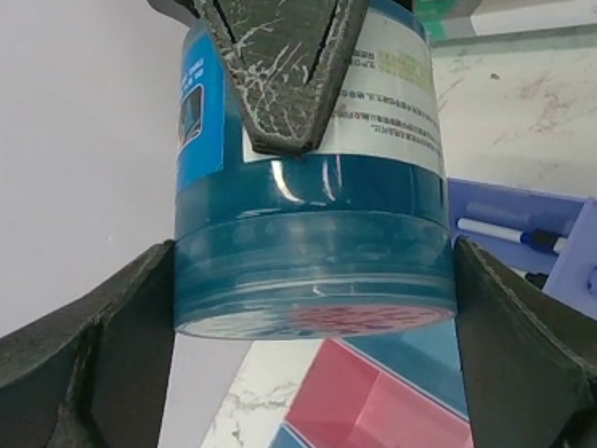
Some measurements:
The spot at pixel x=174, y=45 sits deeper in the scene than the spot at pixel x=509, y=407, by 0.504 m.
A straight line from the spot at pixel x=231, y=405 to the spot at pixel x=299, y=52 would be 0.603 m long.
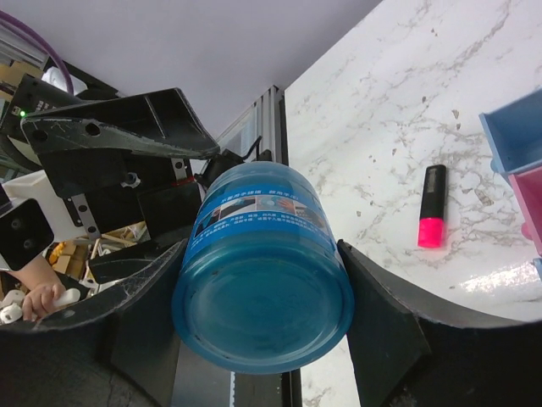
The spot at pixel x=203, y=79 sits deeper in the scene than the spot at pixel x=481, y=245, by 0.498 m.
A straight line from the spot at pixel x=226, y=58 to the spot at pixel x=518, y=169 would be 0.689 m long.
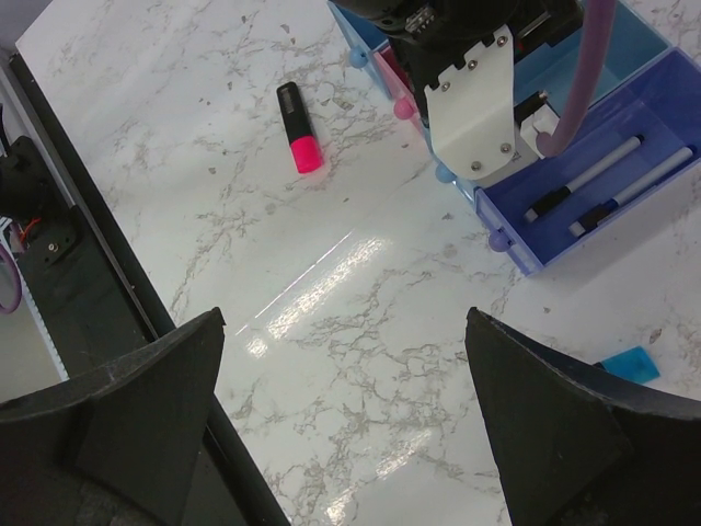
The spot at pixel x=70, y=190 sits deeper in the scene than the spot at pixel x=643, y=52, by 0.237 m.
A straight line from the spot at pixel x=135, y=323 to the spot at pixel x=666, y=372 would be 0.520 m long.
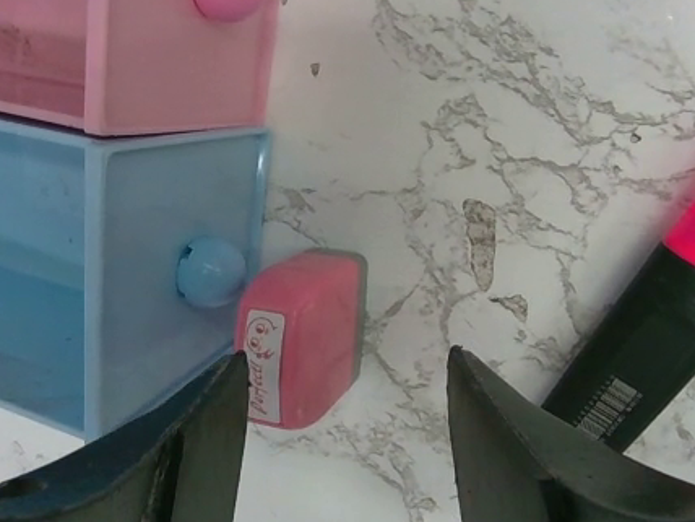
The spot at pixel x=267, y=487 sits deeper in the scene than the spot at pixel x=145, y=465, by 0.144 m.
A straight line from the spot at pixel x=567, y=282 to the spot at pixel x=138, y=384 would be 0.119 m long.
